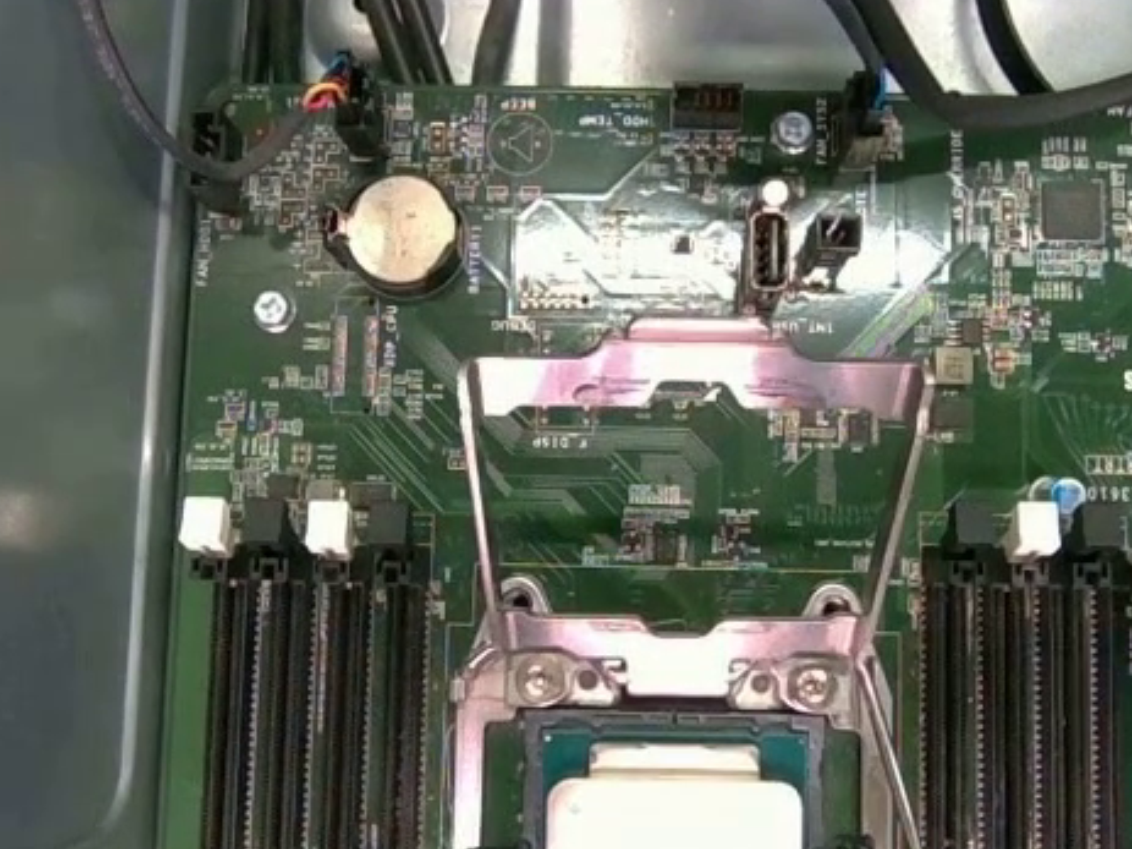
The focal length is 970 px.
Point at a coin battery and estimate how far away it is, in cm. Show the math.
Location: (404, 231)
Endpoints: (362, 184), (434, 292)
Size in the image = √((434 − 362)² + (292 − 184)²) = 130 px
True size ≈ 2.3 cm
Distance = focal length × true size ÷ size in the image = 970 × 2.3 ÷ 130 = 17.2 cm
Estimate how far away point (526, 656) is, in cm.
16.6
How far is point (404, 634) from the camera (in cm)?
17.0
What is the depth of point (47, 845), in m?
0.143
